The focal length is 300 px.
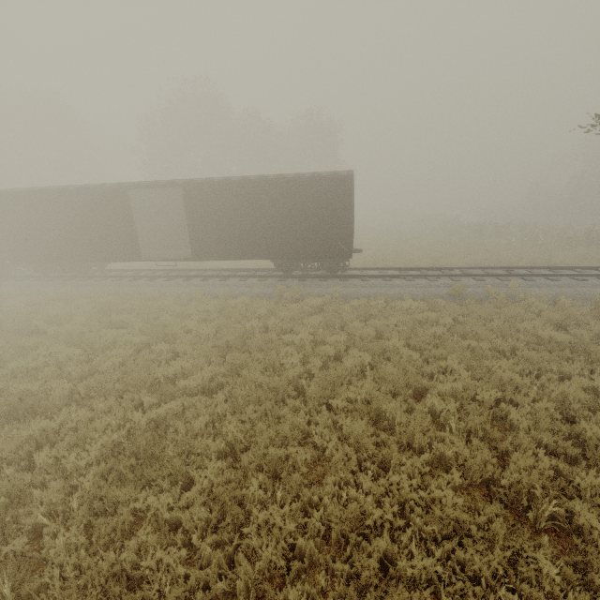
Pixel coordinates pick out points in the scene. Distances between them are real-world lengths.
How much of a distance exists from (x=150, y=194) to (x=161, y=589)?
1866cm

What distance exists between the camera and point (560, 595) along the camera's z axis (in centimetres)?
338

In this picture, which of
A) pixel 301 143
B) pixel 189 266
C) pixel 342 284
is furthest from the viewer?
pixel 301 143

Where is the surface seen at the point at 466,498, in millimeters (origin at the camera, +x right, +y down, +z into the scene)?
(2578, 3072, 4648)

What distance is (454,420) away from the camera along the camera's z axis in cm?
592

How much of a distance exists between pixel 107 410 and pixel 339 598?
5.78m

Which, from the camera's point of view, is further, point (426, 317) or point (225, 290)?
point (225, 290)

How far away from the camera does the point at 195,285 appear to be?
15.3 m

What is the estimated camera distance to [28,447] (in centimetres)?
559

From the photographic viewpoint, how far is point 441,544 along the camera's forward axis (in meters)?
3.75

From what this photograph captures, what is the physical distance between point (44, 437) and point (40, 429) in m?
0.26

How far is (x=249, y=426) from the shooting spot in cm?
570

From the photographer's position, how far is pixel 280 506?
183 inches

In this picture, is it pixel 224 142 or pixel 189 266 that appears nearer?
pixel 189 266

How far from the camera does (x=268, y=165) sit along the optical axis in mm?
34625

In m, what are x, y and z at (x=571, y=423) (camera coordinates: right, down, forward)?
(5.54, 2.52, 6.13)

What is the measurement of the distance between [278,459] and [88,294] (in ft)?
47.3

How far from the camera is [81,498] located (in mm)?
4617

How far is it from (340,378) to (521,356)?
5069 mm

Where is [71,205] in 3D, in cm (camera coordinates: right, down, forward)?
(-1146, -473, 1505)

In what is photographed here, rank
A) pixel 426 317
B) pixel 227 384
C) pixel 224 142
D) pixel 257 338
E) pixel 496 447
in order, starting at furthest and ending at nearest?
1. pixel 224 142
2. pixel 426 317
3. pixel 257 338
4. pixel 227 384
5. pixel 496 447

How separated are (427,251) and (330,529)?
21.3m

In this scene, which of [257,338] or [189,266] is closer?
[257,338]
